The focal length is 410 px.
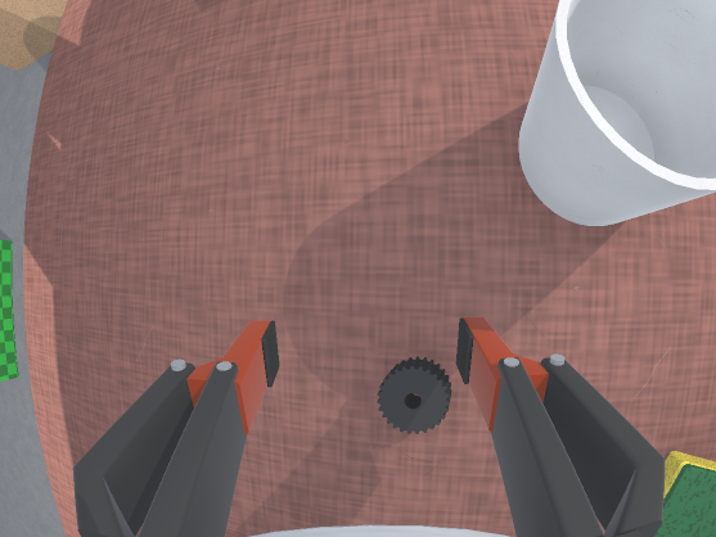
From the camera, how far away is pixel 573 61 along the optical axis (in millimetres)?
145

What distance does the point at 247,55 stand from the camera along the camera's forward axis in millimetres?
226

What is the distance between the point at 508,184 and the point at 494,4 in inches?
4.12

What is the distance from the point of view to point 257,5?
0.225 meters

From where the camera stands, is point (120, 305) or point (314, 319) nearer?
point (314, 319)

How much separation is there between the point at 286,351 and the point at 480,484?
127 mm

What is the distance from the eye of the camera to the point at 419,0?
7.76 inches

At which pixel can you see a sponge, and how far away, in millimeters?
[711, 517], 131 millimeters

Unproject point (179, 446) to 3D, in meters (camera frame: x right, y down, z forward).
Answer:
(-0.039, 0.039, 0.078)

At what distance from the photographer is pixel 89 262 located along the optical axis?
26.2 centimetres

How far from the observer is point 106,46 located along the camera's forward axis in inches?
10.41

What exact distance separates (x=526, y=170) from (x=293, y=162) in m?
0.120

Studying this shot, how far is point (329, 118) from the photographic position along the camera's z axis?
0.692ft

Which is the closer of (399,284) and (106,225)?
(399,284)

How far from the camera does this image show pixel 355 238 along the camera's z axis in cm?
20.7

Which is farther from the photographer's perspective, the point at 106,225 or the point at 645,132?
the point at 106,225

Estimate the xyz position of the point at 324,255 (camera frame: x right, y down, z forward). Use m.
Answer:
(-0.017, -0.007, 0.212)

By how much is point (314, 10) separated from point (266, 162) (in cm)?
9.9

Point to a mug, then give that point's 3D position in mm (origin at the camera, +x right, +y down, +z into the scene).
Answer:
(651,91), at (132, -80, 141)

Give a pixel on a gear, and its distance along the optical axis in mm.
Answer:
[410,406], 183 mm
